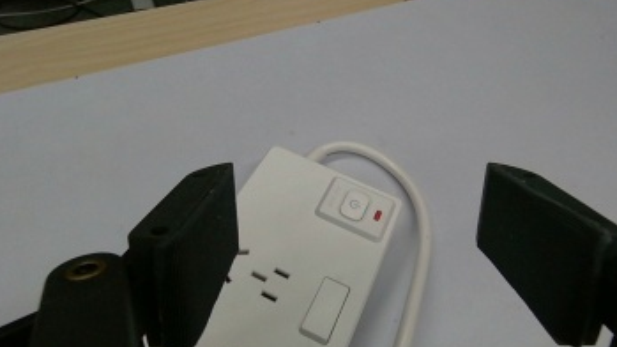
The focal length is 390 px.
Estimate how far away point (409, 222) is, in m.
0.238
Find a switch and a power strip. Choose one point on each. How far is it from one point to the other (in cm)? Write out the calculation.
Switch: at (319, 321), depth ~ 17.6 cm
Power strip: at (317, 220), depth ~ 20.5 cm
Difference across the image ~ 4.4 cm
Depth difference = 20.5 - 17.6 = 2.9 cm
Total distance = sqrt(difference across the image**2 + depth difference**2) = sqrt(4.4**2 + 2.9**2) = 5.3 cm
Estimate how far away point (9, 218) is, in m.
0.212
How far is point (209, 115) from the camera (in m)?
0.268
